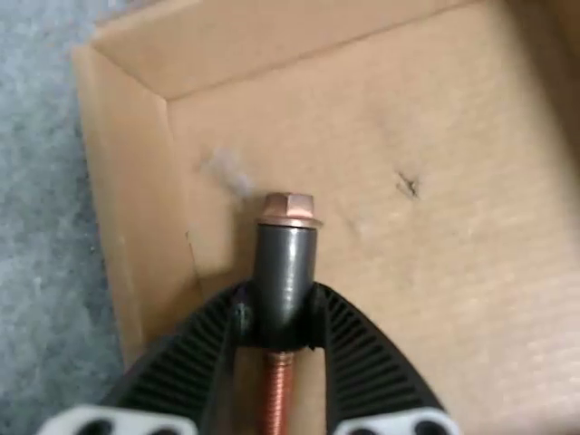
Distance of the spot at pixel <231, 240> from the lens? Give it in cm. about 15.0 cm
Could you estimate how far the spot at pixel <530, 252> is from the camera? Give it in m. about 0.137 m
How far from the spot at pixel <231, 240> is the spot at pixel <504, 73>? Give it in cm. about 11.6 cm
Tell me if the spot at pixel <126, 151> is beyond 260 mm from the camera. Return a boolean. false
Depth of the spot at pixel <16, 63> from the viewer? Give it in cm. about 17.9 cm
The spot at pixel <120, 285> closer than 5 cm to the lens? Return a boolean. false
